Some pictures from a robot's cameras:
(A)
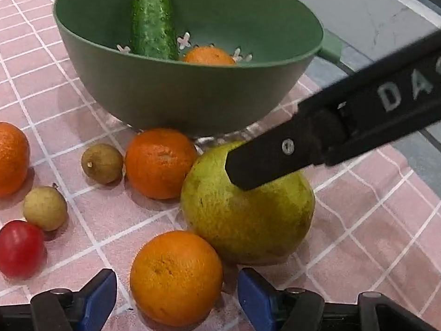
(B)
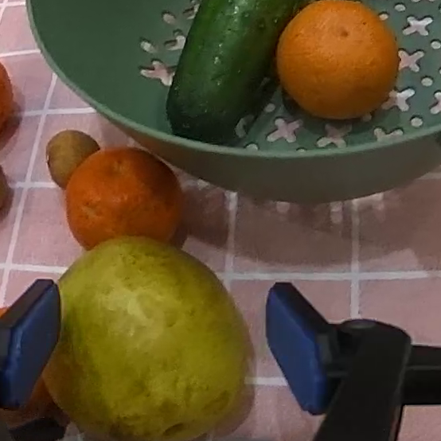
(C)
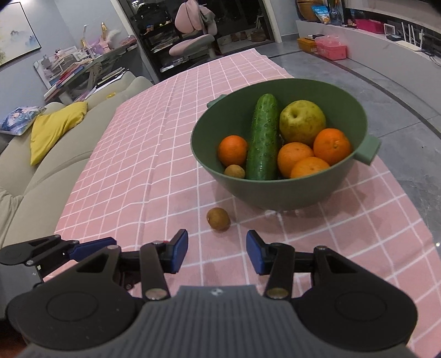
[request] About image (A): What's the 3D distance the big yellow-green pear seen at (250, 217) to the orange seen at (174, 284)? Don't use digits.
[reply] forty-three millimetres
